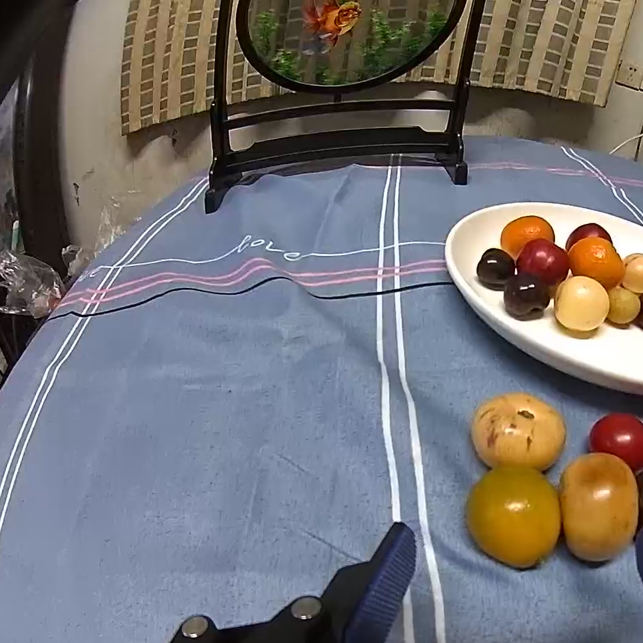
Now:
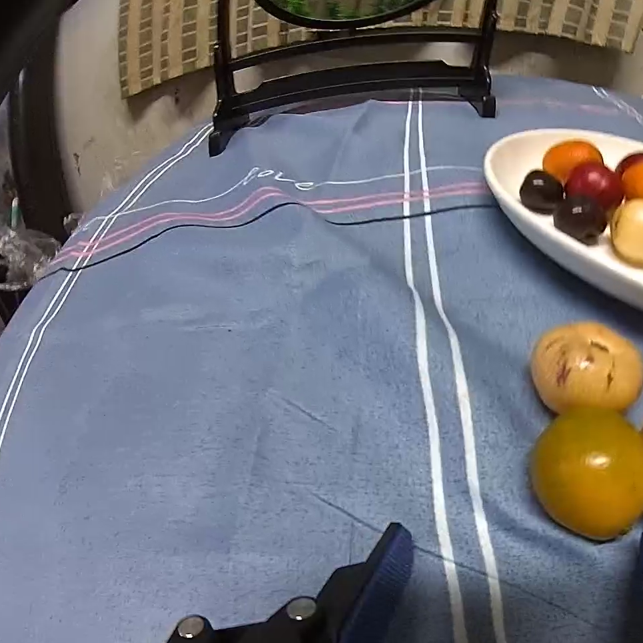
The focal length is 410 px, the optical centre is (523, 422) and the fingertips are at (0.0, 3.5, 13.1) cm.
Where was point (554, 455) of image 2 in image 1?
[482, 503]
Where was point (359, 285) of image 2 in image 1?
[337, 359]
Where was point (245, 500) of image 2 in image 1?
[247, 532]
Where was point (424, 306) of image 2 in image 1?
[390, 378]
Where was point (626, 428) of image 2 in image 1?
[540, 481]
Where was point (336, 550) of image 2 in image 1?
[317, 570]
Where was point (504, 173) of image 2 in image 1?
[463, 252]
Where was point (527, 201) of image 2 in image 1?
[483, 278]
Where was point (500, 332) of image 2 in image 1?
[452, 400]
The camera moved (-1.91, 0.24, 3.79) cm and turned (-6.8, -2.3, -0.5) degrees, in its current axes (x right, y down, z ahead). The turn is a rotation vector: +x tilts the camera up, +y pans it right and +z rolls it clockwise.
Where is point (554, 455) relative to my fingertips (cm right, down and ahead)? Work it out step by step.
Same point in image 1: (482, 503)
Lens distortion: small
With the camera's turn undone = (482, 503) rotated by (6.8, 2.3, 0.5) degrees = (499, 453)
Shift in x = 499 - 554 = -55 px
Pixels from centre = 499 - 523 = -24 px
Depth = (focal length * move right - pixels from centre * move ahead) / shift = (410 * (-1.91) - (-24) * 3.79) / (-55) = (-783.1 - (-90.96)) / (-55) = -692.14 / (-55) = 12.6 cm
Right of the camera = (x - centre x) * depth / focal length = (554 - 523) * 12.6 / 410 = 1.0 cm
Down from the camera = (y - centre y) * depth / focal length = (455 - 422) * 12.6 / 410 = 1.0 cm
From the fingertips = (right, down, depth) - fingertips = (1.0, 1.0, 12.6) - (0.0, 3.5, 13.1) = (1.0, -2.5, -0.5) cm
Is that point where the fingertips would close? no
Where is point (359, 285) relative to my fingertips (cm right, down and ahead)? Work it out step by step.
Same point in image 1: (337, 359)
Lens distortion: too large to triangulate
Depth by eye ≈ 17.1 cm
Right of the camera ≈ -7.6 cm
Down from the camera ≈ -6.3 cm
From the fingertips = (right, down, depth) - fingertips = (-7.6, -6.3, 17.1) - (0.0, 3.5, 13.1) = (-7.6, -9.8, 4.0) cm
Is that point where the fingertips would close? no
